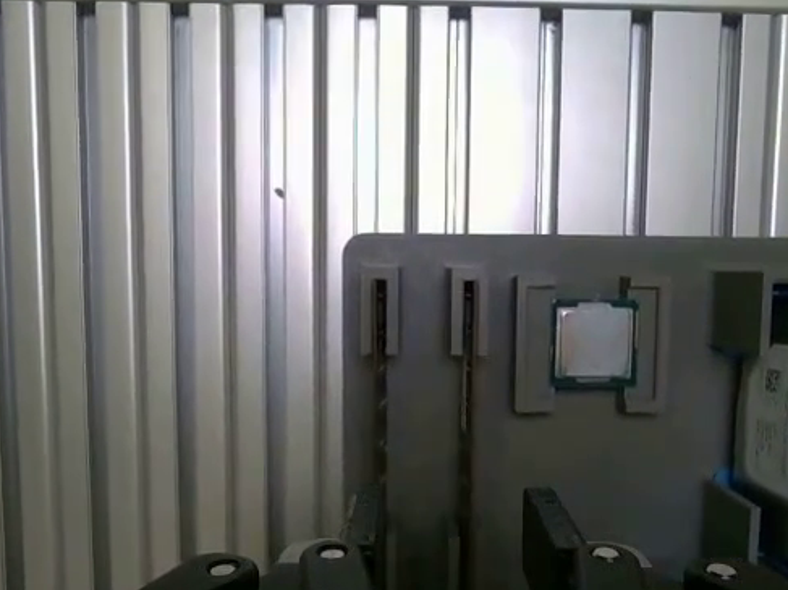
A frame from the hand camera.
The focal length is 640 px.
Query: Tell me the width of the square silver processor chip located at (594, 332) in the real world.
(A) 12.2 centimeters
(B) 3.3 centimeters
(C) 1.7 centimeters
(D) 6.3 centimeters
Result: B
